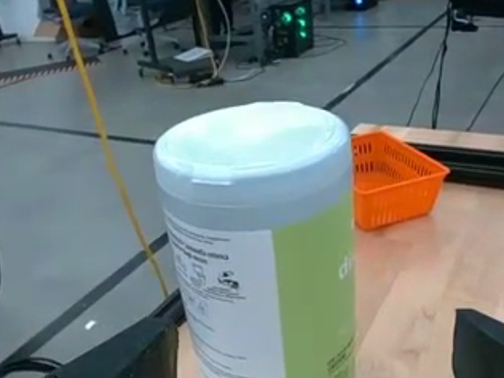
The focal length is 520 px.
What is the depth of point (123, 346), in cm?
8.5
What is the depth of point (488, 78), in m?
3.409
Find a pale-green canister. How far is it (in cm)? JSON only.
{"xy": [262, 289], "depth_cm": 26.6}
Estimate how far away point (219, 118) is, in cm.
29.6
